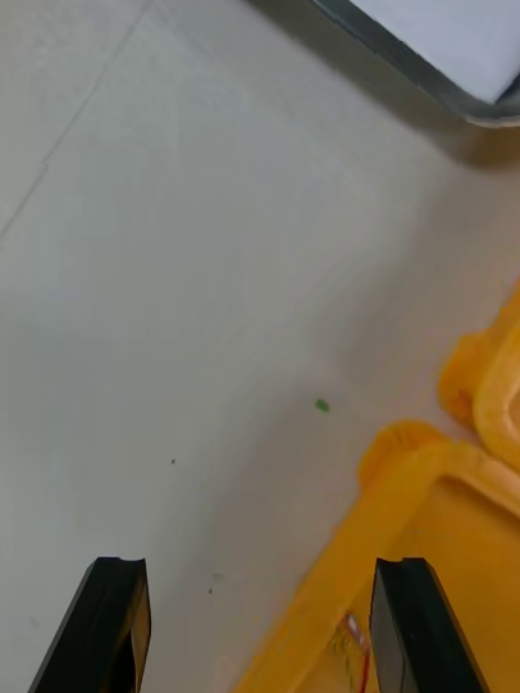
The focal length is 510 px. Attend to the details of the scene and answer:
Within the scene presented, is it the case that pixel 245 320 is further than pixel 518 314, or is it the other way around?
pixel 245 320

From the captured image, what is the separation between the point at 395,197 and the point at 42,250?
0.612 feet

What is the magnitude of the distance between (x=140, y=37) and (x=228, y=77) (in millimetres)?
50

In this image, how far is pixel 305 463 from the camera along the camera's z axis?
0.272 metres

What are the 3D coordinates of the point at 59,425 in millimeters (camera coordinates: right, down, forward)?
(-107, 42, 271)

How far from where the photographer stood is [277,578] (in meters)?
0.279

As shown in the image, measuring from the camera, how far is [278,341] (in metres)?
0.264

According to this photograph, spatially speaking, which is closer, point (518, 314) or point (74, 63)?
point (518, 314)

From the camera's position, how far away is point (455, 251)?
0.264 meters

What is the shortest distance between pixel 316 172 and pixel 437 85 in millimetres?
73

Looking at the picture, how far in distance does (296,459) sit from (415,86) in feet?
0.676

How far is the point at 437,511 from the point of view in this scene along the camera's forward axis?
0.894 ft

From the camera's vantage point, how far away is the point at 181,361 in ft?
0.875

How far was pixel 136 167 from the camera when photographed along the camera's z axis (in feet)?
0.851

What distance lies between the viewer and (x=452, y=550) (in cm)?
27.4

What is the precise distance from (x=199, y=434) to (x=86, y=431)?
0.198 feet

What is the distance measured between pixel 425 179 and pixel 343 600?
0.672 ft

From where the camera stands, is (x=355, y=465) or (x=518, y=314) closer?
(x=518, y=314)

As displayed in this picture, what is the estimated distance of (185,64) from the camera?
0.840 ft

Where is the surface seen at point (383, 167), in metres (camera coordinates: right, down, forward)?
(0.065, -0.094, 0.260)

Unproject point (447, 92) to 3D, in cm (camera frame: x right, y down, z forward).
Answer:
(9.4, -12.8, 24.7)
